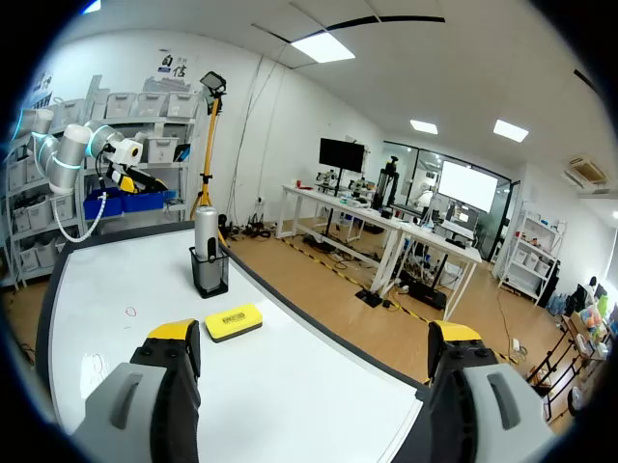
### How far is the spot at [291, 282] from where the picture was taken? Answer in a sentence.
Seen from the camera, the spot at [291, 282] lies at a depth of 6.3 feet.

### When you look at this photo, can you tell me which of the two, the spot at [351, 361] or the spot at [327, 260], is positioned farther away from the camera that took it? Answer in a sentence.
Seen from the camera, of the spot at [351, 361] and the spot at [327, 260] the further one is the spot at [327, 260].

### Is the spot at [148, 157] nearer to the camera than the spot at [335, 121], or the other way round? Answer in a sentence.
Measured from the camera, the closer of the spot at [335, 121] and the spot at [148, 157] is the spot at [148, 157].

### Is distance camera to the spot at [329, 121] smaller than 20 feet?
yes

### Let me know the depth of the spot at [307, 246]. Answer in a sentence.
The distance from the camera to the spot at [307, 246] is 9.2 feet.

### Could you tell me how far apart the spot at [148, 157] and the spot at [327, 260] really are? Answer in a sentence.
The direct distance between the spot at [148, 157] and the spot at [327, 260] works out to 7.4 feet.

